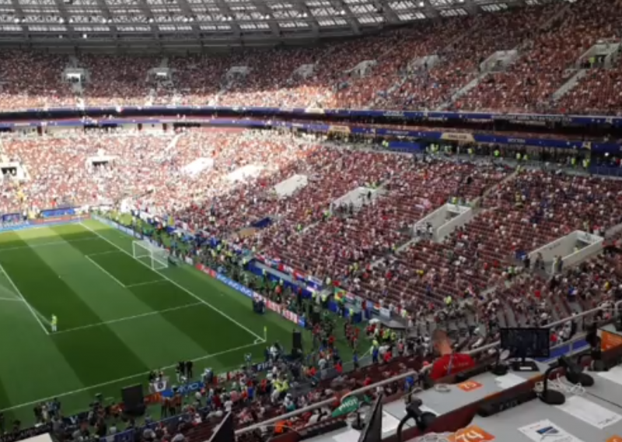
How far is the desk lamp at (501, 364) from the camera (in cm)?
742.4
